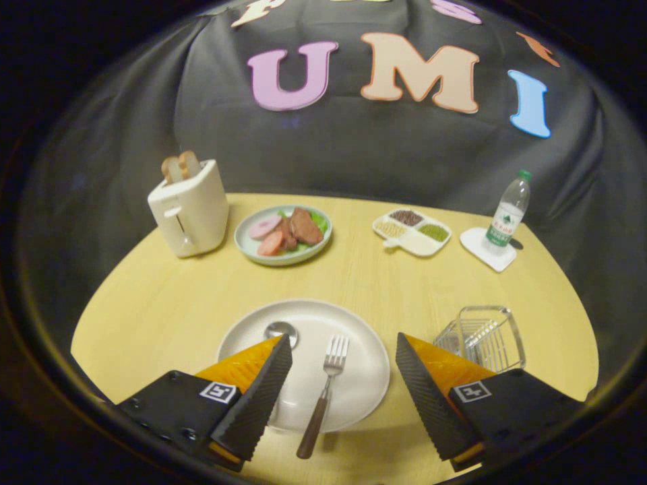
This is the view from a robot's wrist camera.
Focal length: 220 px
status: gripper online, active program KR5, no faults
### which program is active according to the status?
the active program is KR5.

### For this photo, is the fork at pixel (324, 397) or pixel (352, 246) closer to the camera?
fork at pixel (324, 397)

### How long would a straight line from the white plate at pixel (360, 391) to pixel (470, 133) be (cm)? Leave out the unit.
78.1

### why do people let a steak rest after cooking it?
so it keeps its juices

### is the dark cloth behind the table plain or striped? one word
plain

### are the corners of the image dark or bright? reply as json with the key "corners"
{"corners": "dark"}

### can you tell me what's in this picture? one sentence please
a robot gripper is reaching over a light wooden table set with a plate, spoon and fork, a toaster, a dish of food, a divided tray, a bottle and a wire basket, with a dark cloth and colourful letters behind.

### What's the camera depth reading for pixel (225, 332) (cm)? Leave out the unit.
29.5

